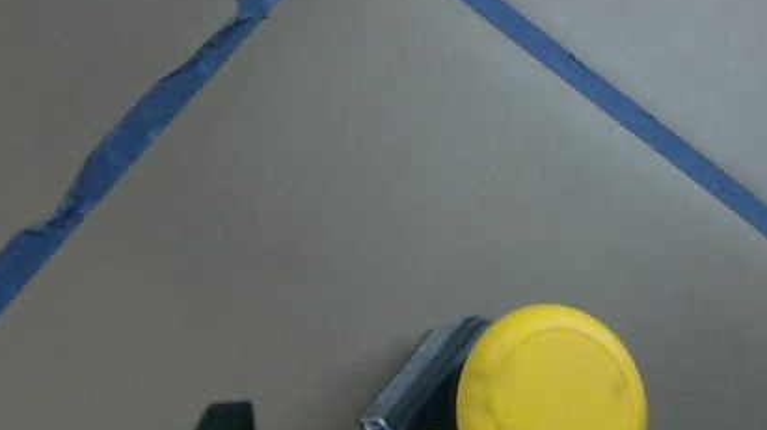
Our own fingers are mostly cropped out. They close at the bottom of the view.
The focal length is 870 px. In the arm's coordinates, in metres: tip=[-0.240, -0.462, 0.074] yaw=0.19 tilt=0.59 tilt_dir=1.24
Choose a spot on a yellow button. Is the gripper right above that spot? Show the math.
Yellow button: pixel (550, 389)
Spot straight below the gripper: (508, 417)
Error right in the picture ≈ 0.007 m
Error up in the picture ≈ 0.005 m
Picture right, in the arm's axes = (cos(yaw), sin(yaw)) = (cos(0.19), sin(0.19)) = (0.982, 0.189)
Picture up, in the arm's axes = (-sin(yaw), cos(yaw)) = (-0.189, 0.982)
Move = error right · picture right + error up · picture up = 0.007 · (0.982, 0.189) + 0.005 · (-0.189, 0.982) = (0.006, 0.006) m
Target = tip + move = (-0.240, -0.462) + (0.006, 0.006) = (-0.234, -0.456) m
Length of the move = √(0.006² + 0.006²) = 0.008 m
Lined up (within 0.02 m)? 0.008 < 0.02, so yes
